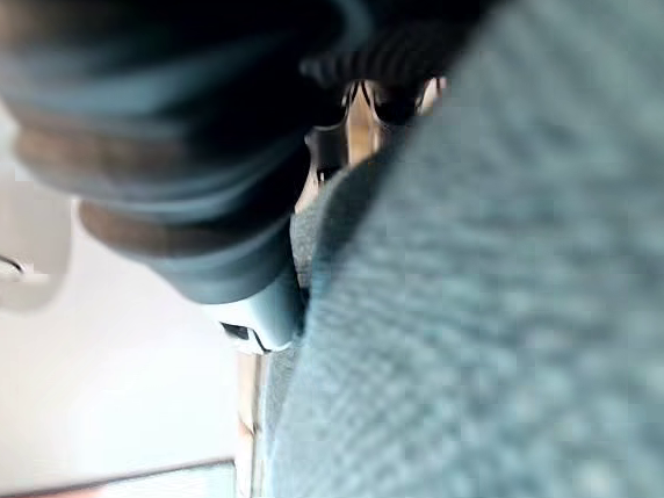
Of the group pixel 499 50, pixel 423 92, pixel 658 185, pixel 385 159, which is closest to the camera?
pixel 658 185

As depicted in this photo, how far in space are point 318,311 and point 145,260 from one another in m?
0.05

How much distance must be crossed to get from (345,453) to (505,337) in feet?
0.16

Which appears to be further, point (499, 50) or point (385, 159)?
point (385, 159)

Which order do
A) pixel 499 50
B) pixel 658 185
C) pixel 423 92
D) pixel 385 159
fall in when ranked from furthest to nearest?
pixel 423 92 → pixel 385 159 → pixel 499 50 → pixel 658 185

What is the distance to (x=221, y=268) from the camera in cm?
7.1

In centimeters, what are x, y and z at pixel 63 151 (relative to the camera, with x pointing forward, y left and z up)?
(5.3, 3.9, 1.4)

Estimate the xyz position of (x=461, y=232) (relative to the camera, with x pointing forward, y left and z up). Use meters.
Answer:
(0.069, -0.023, 0.003)

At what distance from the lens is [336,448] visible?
3.36 inches

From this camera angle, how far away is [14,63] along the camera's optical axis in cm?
4.3

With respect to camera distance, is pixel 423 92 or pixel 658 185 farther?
pixel 423 92

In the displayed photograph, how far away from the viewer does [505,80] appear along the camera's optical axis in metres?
0.07

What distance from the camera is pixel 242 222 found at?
0.214ft

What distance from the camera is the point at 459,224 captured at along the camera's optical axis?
6.9 cm

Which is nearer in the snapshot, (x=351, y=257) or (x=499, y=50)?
(x=499, y=50)

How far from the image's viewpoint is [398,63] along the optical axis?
0.07 metres

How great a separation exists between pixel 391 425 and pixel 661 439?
0.04 metres

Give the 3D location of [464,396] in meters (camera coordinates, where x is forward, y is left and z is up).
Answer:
(0.062, -0.022, -0.025)

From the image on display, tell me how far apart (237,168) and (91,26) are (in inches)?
0.92

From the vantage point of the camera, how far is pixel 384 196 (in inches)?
3.47

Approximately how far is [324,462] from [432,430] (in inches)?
1.45

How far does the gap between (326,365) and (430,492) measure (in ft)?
0.13

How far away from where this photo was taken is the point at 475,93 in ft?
0.23
